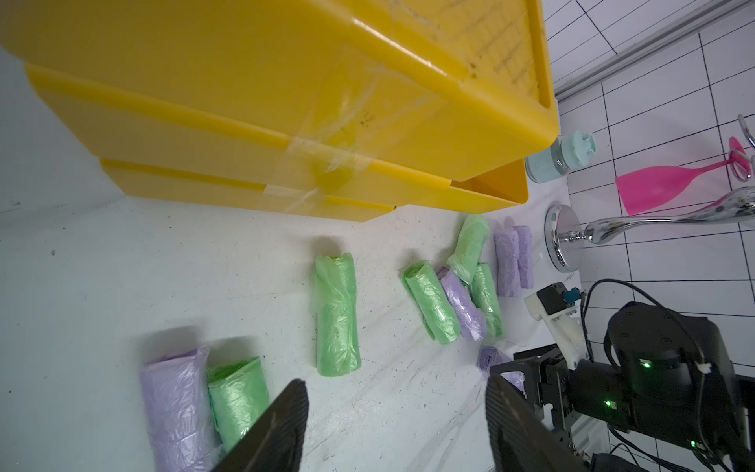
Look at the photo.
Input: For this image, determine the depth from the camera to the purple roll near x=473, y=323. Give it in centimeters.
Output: roughly 36.6 cm
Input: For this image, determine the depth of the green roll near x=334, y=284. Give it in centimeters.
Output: roughly 25.0 cm
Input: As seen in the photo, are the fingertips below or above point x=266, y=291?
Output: below
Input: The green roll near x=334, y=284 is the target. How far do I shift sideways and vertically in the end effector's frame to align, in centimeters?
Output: left by 5.2 cm, down by 6.2 cm
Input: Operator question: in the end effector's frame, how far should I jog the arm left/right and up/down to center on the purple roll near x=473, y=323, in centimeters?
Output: right by 11.5 cm, down by 17.7 cm
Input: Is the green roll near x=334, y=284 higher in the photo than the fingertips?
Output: yes
